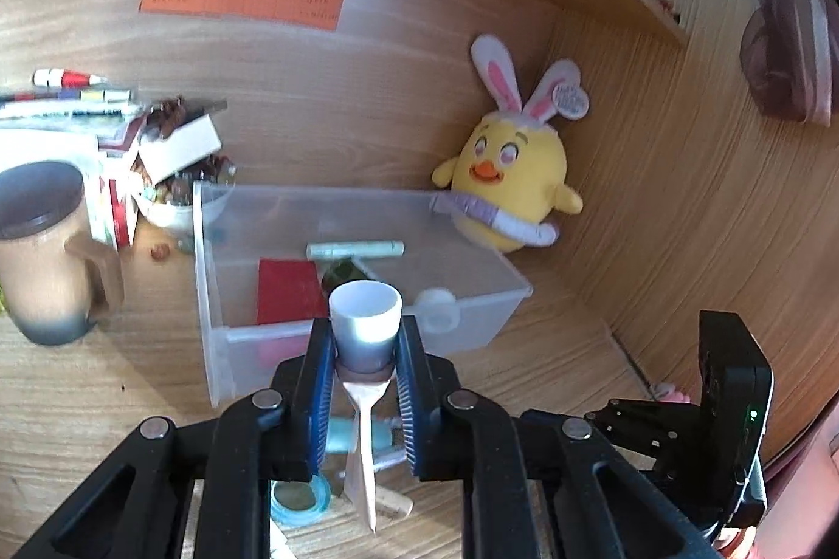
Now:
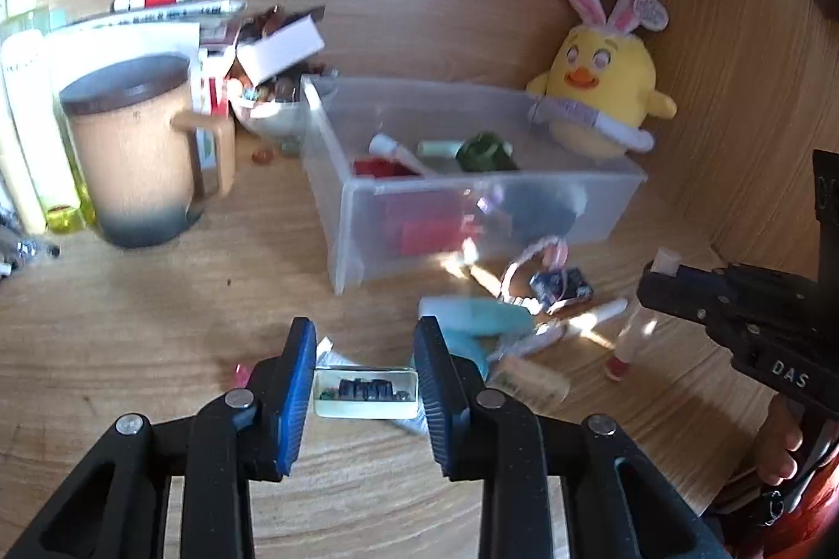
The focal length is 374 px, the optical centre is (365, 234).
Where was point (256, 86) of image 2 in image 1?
[155, 184]
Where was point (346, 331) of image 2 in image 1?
hidden
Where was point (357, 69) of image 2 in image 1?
[260, 158]
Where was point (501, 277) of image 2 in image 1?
hidden
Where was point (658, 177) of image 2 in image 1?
[562, 264]
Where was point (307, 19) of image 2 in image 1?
[206, 117]
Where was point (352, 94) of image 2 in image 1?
[242, 200]
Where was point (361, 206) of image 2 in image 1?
[222, 350]
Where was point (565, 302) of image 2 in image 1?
hidden
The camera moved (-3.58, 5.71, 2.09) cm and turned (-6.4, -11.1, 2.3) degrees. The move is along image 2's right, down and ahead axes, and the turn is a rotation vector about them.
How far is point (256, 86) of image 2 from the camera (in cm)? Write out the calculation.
Match in image 1: (155, 184)
Lens distortion: too large to triangulate
Depth ≈ 30.5 cm
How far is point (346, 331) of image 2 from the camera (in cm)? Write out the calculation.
Match in image 1: hidden, so can't triangulate
Depth ≈ 20.2 cm
